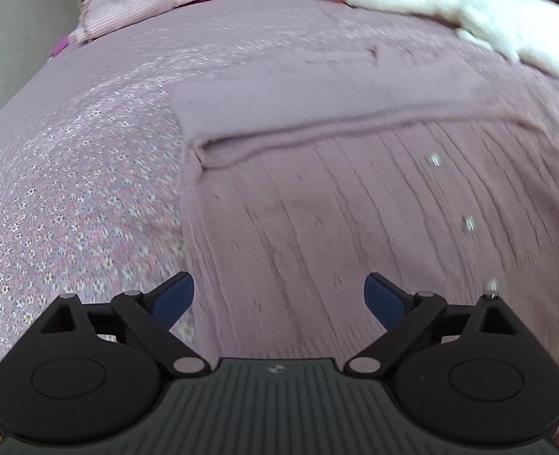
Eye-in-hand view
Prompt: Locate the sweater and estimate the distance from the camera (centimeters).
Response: x=338, y=204, 24 centimetres

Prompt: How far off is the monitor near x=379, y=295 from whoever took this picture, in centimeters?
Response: I can't find the monitor in this picture.

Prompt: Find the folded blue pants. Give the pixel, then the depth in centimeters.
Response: I don't see the folded blue pants anywhere in the frame.

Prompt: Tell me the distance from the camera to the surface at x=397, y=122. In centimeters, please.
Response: approximately 30 centimetres

